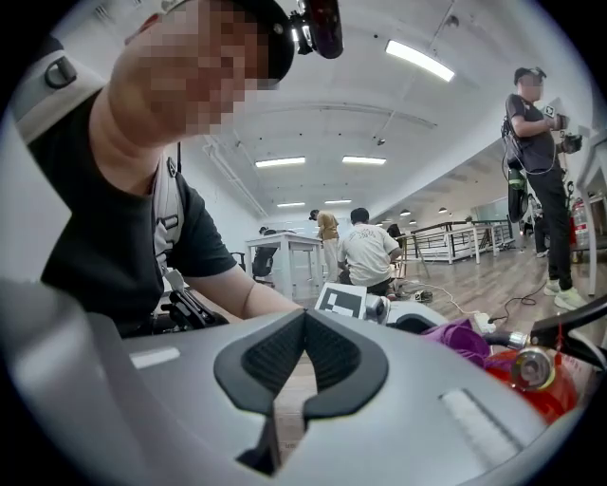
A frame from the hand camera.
(1) distance camera the point at 310,153
Tell me briefly.
Solution: Somewhere near 3.98 meters.
(2) How do the point at 372,116 and the point at 354,132 compare, which is closer to the camera? Tell me briefly.
Solution: Should be the point at 372,116.
(3) How far from the point at 372,116 is the point at 253,132? Tell me briefly.
Solution: Around 2.86 meters, point to point.
(4) Quick one: depth of the point at 253,132? Tell me briefly.
Solution: It's roughly 2.92 meters from the lens.
(5) What depth does the camera see the point at 318,113 at? Tell me briefly.
Solution: I'd estimate 2.54 meters.
(6) What depth would a depth sensor at the camera report for the point at 283,124? Tell me briefly.
Solution: Around 2.82 meters.
